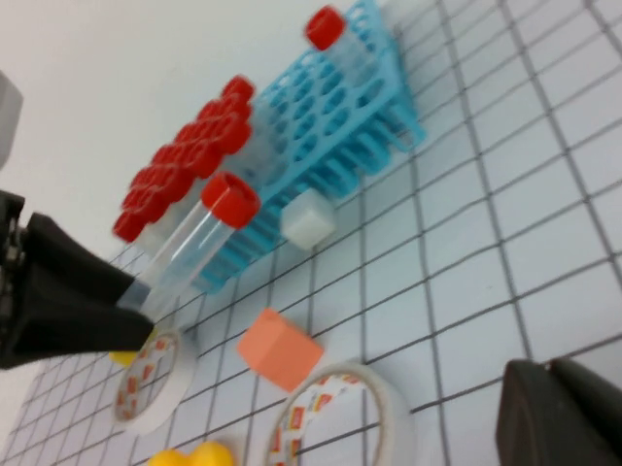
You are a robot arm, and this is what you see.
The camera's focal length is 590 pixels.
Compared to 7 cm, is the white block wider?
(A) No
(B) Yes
A
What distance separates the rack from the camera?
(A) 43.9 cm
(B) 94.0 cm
A
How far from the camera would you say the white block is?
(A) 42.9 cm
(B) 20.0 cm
A
